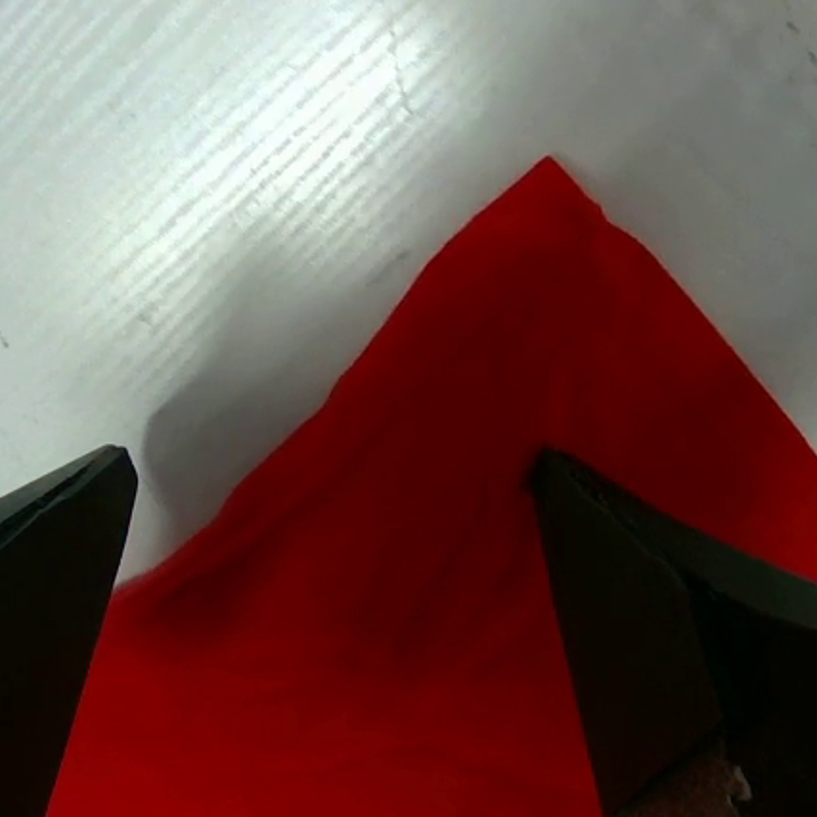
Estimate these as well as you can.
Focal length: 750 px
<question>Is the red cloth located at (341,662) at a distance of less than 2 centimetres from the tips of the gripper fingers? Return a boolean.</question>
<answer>False</answer>
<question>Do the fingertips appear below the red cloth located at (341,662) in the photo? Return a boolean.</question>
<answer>False</answer>
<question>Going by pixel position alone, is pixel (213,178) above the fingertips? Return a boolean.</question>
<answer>True</answer>
